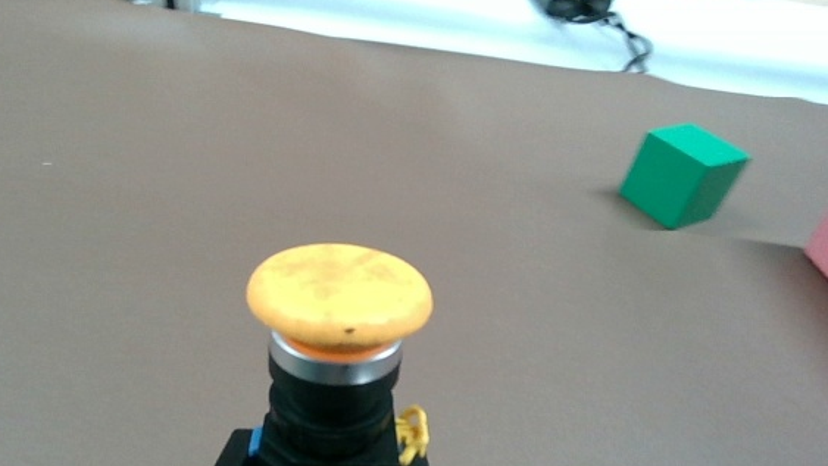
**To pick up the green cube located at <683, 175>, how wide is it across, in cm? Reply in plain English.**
To grasp the green cube located at <683, 175>, the gripper must open about 6.8 centimeters.

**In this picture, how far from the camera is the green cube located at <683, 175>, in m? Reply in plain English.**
From the viewpoint of this photo, the green cube located at <683, 175> is 0.362 meters away.

